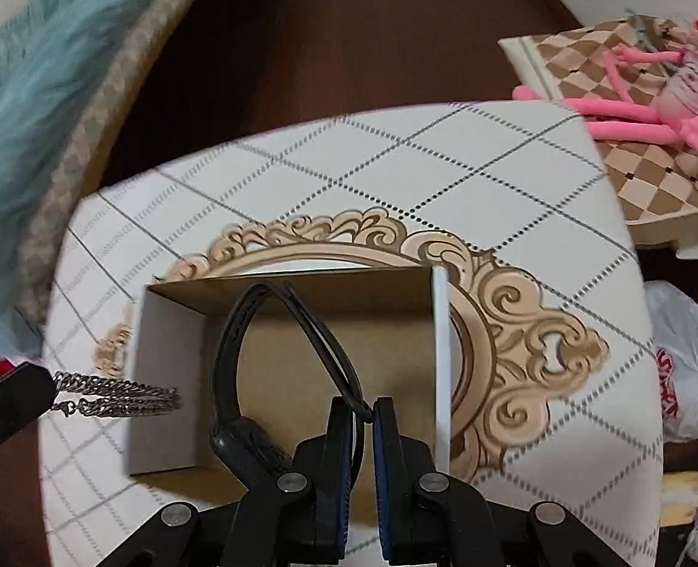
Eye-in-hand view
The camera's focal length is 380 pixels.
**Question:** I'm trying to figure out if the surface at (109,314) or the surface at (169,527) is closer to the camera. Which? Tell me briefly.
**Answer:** The surface at (169,527) is closer to the camera.

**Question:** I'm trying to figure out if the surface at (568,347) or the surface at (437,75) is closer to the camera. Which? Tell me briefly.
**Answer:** The surface at (568,347) is closer to the camera.

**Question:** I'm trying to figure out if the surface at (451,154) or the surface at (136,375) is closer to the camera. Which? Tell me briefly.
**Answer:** The surface at (136,375) is closer to the camera.

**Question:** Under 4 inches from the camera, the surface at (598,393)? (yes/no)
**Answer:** no

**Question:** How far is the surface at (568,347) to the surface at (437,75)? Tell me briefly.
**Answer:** 36.2 inches or so.

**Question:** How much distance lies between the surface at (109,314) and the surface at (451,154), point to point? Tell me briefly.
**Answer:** Estimated: 13.1 inches.

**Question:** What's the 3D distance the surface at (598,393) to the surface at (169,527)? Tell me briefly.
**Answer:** Approximately 9.1 inches.

